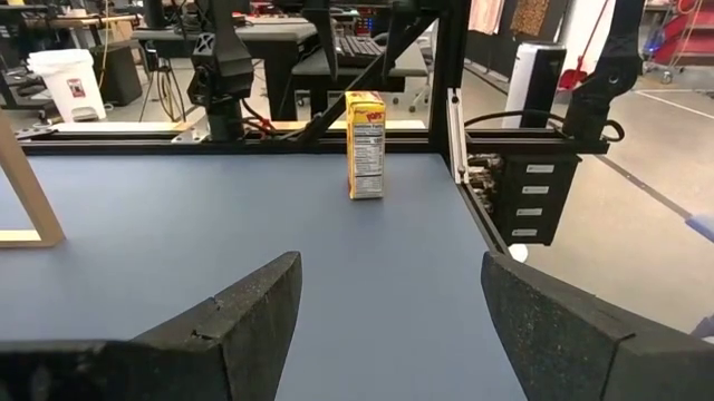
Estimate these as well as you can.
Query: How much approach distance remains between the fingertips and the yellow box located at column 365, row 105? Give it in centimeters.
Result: Along the tool axis, the yellow box located at column 365, row 105 sits beyond the tool tip by 32.1 centimeters.
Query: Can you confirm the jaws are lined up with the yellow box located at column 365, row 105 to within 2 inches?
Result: Yes
